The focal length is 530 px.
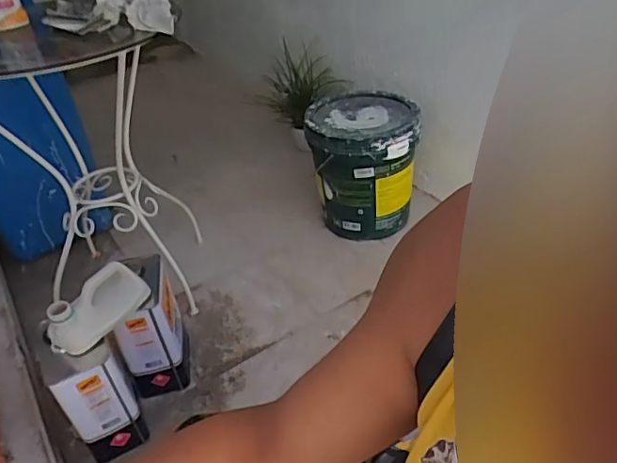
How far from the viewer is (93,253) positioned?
1557mm

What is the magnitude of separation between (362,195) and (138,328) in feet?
2.117

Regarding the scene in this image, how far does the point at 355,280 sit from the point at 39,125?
33.07 inches

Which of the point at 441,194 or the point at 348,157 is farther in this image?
the point at 441,194

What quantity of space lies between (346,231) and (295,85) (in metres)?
0.588

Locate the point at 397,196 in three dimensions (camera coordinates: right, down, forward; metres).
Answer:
(0.239, -0.095, 1.413)

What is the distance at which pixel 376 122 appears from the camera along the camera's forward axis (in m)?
1.364

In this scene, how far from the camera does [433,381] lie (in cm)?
27.3

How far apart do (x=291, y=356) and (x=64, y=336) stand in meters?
0.452

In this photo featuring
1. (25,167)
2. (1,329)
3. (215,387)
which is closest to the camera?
(215,387)

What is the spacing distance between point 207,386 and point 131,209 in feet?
1.419

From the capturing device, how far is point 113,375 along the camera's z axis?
3.103ft

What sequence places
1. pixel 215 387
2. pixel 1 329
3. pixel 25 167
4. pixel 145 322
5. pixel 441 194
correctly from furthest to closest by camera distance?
pixel 441 194 → pixel 25 167 → pixel 1 329 → pixel 215 387 → pixel 145 322

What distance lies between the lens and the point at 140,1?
1.115 m

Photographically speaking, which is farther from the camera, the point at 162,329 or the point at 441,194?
the point at 441,194

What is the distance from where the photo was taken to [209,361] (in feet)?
3.896

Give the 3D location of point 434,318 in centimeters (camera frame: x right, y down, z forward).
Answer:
(6.6, 4.6, 27.4)

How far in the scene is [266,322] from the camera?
3.972 feet

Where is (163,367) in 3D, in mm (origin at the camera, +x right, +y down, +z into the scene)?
(-293, 275, 1102)

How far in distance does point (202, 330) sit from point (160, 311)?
229 mm

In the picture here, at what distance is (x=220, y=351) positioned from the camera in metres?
1.202

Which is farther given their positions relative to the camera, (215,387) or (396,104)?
(396,104)

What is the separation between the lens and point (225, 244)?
1.465 m
